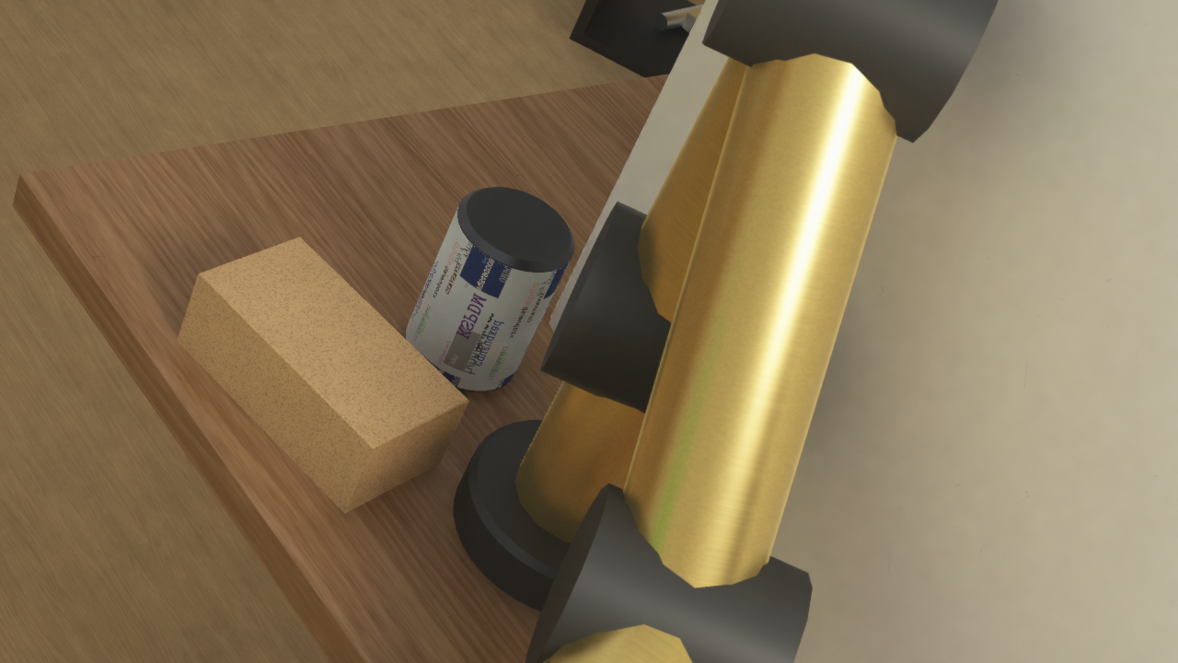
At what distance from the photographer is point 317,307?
1058 millimetres

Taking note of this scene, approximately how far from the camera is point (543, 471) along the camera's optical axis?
1014 millimetres

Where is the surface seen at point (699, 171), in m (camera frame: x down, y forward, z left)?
(-0.076, 0.879, -0.053)

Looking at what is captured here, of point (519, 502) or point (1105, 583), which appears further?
point (519, 502)

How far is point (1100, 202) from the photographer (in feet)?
2.681

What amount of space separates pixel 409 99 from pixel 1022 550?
1.791 metres

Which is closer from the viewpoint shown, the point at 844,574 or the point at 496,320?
the point at 844,574

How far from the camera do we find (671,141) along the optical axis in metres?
1.093

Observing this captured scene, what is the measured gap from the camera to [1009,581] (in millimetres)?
871

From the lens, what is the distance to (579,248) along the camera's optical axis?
4.232 ft

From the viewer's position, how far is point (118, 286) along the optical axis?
1.091 m

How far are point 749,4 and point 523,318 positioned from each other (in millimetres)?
349

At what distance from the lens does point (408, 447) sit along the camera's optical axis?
1030 millimetres

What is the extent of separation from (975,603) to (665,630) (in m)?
0.163

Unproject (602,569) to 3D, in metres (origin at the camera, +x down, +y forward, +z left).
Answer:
(0.107, 0.831, -0.006)

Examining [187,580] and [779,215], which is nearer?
[779,215]

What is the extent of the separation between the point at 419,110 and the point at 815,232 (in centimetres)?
177.0
